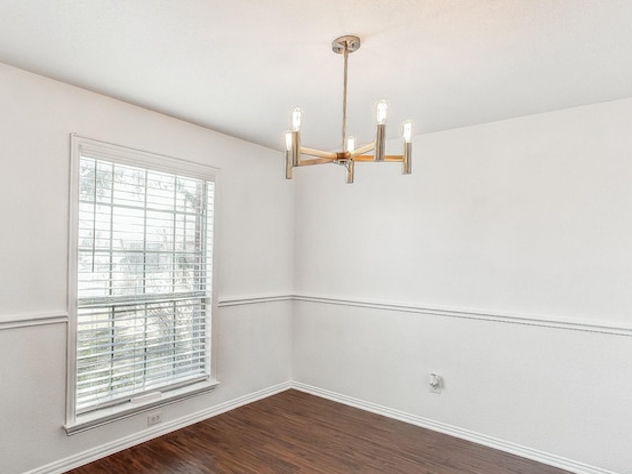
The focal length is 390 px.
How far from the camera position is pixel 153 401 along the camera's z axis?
3.02m

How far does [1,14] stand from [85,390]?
2322 mm

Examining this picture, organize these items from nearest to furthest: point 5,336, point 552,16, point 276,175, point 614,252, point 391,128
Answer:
1. point 552,16
2. point 5,336
3. point 614,252
4. point 391,128
5. point 276,175

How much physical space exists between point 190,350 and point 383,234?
6.89 ft

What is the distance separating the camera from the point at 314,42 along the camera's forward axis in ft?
6.76

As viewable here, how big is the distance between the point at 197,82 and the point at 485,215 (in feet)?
8.15

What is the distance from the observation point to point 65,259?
2.56 m

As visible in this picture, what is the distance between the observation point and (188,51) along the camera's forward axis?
2.14 meters

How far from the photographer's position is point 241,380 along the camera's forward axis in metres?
3.84

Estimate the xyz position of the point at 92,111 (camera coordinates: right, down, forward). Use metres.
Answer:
(-1.61, -0.90, 2.71)

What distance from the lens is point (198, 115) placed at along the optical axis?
3181 millimetres

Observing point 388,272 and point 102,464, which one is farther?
point 388,272

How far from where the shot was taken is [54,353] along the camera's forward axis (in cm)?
249

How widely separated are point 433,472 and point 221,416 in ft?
6.13

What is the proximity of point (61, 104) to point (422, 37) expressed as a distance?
2.34 meters

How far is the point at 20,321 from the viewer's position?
234 centimetres

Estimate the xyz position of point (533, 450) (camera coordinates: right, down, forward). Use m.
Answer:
(1.63, 1.61, 3.01)

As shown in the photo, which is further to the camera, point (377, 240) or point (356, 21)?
point (377, 240)

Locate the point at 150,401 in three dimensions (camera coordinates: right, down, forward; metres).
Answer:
(-1.31, 1.30, 3.00)

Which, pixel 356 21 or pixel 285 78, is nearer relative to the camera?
pixel 356 21

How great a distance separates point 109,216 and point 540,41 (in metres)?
2.91

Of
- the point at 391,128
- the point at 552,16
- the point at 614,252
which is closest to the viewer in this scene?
the point at 552,16

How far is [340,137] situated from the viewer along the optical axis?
12.6 feet
